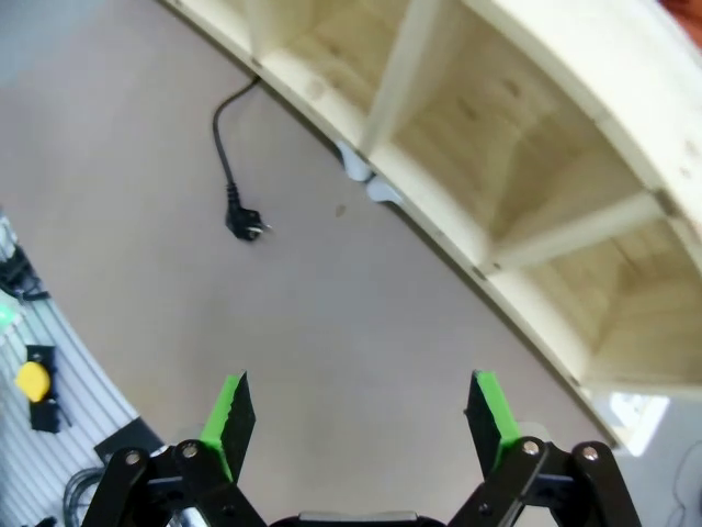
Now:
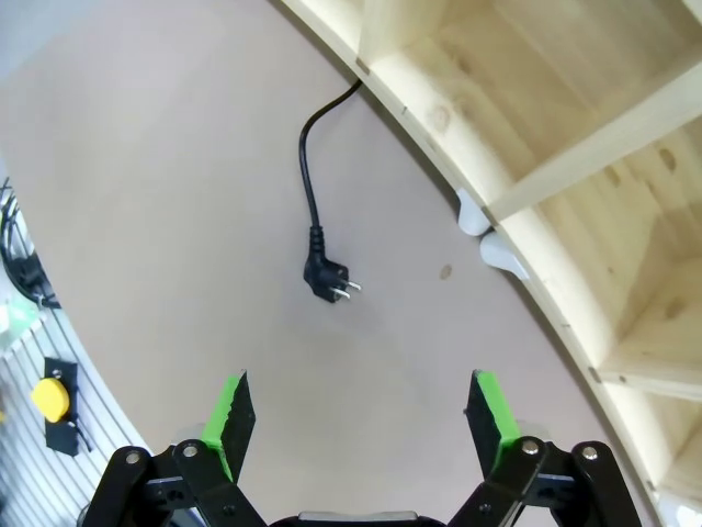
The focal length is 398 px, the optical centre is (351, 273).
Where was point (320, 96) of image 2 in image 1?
[230, 92]
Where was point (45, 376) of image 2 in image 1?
[27, 360]
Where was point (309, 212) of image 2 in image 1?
[225, 174]
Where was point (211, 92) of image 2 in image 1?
[147, 100]
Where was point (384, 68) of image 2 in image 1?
[271, 61]
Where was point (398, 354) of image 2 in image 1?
[308, 277]
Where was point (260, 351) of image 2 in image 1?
[198, 288]
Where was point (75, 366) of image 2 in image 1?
[53, 349]
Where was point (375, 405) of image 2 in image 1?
[294, 322]
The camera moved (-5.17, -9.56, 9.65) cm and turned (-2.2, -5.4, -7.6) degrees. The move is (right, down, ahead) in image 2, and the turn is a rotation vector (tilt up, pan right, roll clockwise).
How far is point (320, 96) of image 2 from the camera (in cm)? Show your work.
Same point in image 1: (230, 92)
Lens distortion: too large to triangulate
Depth ≈ 39.9 cm
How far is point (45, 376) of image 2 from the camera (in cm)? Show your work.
Same point in image 1: (27, 360)
Lens distortion: too large to triangulate
Depth ≈ 45.6 cm
